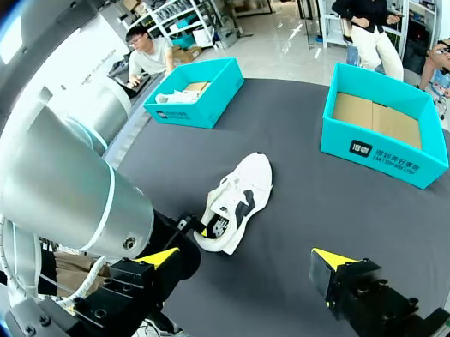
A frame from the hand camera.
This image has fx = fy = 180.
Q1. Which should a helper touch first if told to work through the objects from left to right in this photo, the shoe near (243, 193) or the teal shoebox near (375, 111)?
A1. the shoe

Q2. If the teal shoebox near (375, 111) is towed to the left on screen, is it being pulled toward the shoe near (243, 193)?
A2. yes

